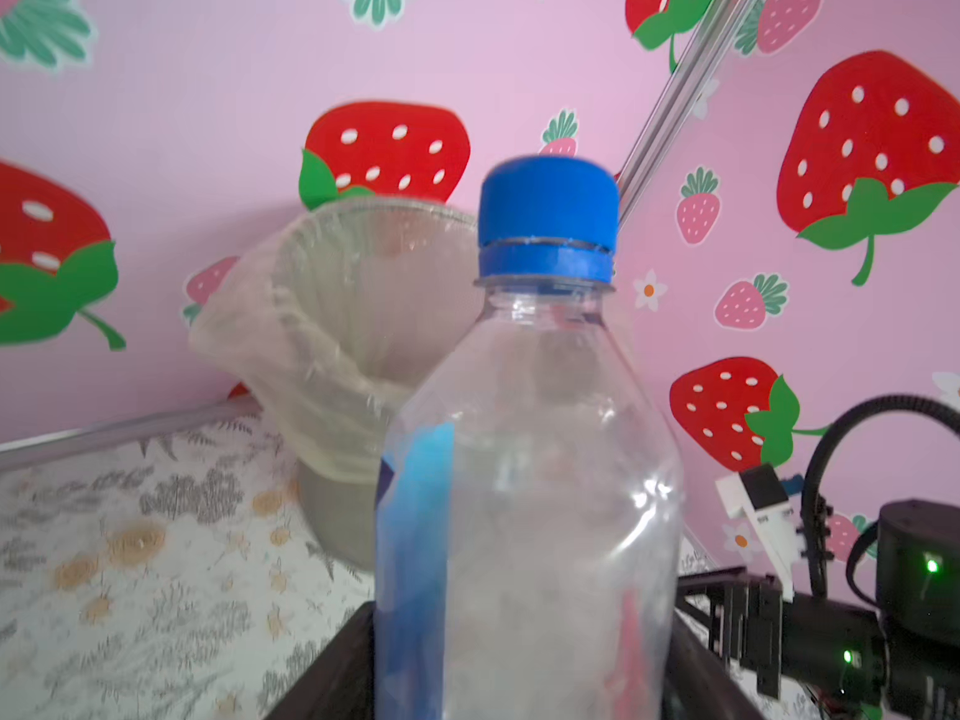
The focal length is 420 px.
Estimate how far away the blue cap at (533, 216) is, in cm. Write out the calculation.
Physical size ≈ 2.7 cm
Endpoints: (479, 214), (618, 221)
Apparent size = √((618 − 479)² + (221 − 214)²) = 139 px
Depth = focal length × physical size / apparent size = 420 × 2.7 / 139 = 8.2 cm
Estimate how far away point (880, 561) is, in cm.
26.2
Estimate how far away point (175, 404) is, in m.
0.49
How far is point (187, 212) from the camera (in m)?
0.36
